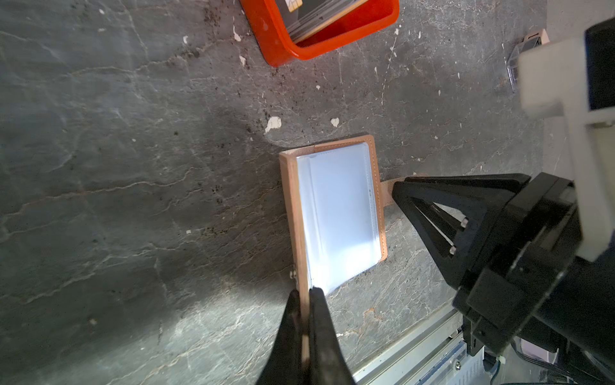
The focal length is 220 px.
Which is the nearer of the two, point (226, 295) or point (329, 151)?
point (226, 295)

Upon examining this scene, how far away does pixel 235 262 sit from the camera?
0.433ft

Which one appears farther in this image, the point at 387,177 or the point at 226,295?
the point at 387,177

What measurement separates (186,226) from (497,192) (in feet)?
0.581

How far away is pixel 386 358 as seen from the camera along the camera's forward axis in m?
0.210

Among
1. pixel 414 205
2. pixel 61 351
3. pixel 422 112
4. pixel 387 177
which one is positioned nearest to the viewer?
pixel 61 351

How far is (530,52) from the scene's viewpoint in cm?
9.8

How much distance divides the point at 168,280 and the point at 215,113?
89 mm

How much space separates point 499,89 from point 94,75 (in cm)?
46.4

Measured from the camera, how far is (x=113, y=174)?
0.102 metres

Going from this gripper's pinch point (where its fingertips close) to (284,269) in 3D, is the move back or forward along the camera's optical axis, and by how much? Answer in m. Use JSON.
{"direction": "forward", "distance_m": 0.055}

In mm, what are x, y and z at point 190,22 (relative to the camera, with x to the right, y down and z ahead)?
(-63, -80, 116)

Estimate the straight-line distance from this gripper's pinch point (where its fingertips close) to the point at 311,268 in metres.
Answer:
0.060

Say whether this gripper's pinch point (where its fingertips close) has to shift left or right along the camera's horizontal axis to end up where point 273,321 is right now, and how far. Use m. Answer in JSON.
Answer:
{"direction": "left", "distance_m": 0.023}

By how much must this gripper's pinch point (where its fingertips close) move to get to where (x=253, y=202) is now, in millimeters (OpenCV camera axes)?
(-33, -39, 43)

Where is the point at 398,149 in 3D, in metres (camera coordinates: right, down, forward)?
(0.088, -0.030, 0.209)

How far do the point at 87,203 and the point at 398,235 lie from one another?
22.6 centimetres

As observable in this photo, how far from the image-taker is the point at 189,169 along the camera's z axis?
0.118 meters

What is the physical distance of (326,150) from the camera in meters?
0.159

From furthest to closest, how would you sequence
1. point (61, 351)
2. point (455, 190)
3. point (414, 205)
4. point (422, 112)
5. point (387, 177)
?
point (422, 112) → point (387, 177) → point (414, 205) → point (455, 190) → point (61, 351)

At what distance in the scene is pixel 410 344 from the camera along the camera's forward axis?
0.755 ft

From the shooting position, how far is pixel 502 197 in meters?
0.119

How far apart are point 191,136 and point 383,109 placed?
159mm

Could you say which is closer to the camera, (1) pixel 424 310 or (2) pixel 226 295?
(2) pixel 226 295

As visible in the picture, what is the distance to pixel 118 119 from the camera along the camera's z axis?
4.01 inches

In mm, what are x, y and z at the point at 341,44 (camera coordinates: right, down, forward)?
(19, -71, 119)

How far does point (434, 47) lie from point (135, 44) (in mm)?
270
